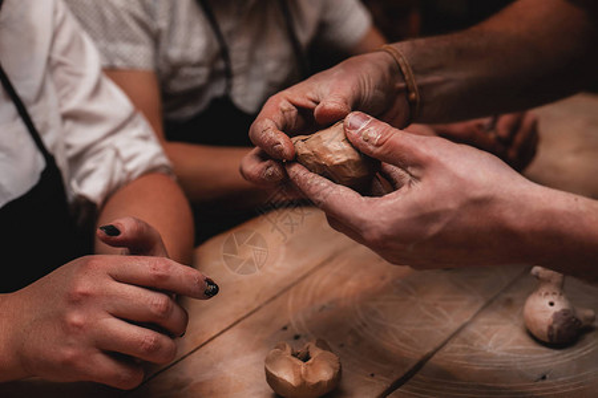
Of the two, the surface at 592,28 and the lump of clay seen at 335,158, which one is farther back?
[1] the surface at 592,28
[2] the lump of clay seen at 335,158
1

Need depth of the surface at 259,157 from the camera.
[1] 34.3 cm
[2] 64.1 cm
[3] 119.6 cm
2

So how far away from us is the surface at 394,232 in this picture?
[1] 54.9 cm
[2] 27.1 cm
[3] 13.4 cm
1

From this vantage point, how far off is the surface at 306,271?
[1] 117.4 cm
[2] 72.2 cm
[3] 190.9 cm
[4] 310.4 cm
2

